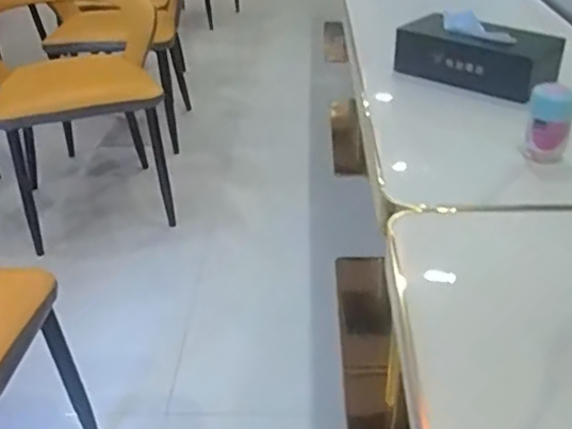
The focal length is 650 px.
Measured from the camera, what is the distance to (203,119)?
248.9 cm

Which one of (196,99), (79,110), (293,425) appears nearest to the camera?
(293,425)

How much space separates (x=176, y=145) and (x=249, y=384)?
3.762ft

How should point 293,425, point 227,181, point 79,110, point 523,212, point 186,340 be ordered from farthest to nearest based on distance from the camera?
1. point 227,181
2. point 79,110
3. point 186,340
4. point 293,425
5. point 523,212

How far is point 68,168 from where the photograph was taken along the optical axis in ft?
7.43

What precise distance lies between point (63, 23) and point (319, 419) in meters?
1.61

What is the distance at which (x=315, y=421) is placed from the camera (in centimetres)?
130.7

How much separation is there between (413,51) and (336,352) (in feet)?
2.47

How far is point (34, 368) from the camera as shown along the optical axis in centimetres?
117.7

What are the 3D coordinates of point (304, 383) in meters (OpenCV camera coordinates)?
(0.038, 0.359, 1.369)

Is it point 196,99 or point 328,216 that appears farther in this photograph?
point 196,99

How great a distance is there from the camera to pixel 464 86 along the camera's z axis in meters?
0.89

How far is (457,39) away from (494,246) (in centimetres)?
37.8

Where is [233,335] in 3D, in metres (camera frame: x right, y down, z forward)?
(-0.120, 0.279, 1.486)

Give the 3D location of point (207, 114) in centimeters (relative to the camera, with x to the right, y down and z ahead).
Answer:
(-30.6, -38.9, 252.2)

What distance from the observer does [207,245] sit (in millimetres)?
1792

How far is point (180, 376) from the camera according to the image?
139.6 centimetres

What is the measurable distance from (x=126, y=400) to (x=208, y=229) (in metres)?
0.62

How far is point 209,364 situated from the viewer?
1.42m

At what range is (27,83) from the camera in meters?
1.72

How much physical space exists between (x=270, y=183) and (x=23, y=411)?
1.17 metres

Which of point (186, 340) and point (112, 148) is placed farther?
point (112, 148)
